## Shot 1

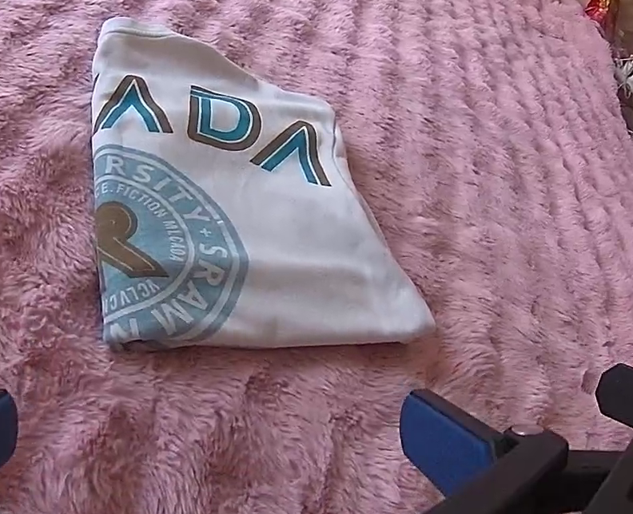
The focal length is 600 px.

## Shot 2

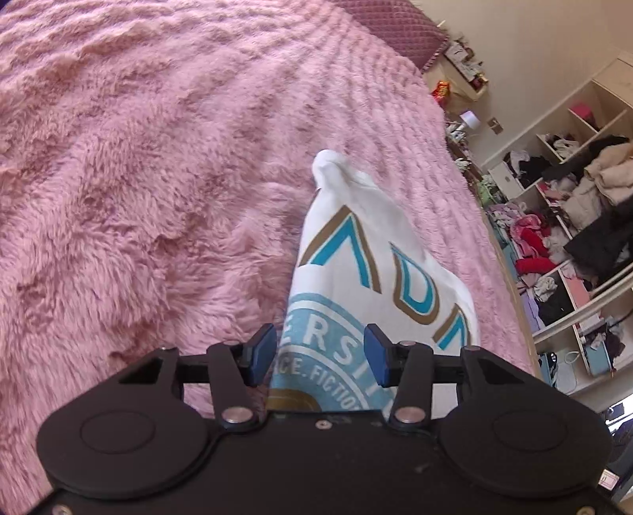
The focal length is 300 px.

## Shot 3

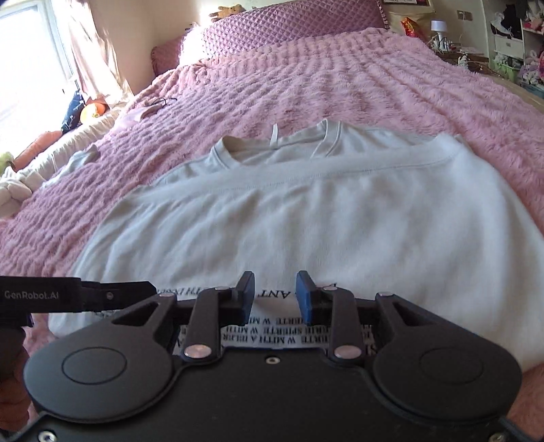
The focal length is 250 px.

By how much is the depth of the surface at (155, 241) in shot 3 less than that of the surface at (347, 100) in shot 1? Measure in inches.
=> 17.0 inches.
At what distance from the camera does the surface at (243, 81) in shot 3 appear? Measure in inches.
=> About 41.9 inches.
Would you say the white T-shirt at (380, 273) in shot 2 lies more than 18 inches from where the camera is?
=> No.
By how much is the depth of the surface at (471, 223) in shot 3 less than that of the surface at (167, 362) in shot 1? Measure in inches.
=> 8.7 inches.
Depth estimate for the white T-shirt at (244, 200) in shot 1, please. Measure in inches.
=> About 18.8 inches.
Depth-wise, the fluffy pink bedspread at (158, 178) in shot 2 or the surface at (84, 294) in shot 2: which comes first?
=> The surface at (84, 294) in shot 2.
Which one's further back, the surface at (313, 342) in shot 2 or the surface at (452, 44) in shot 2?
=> The surface at (452, 44) in shot 2.
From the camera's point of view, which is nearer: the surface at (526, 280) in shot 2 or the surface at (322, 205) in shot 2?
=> The surface at (322, 205) in shot 2.
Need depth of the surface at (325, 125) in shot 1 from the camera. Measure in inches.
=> About 22.8 inches.
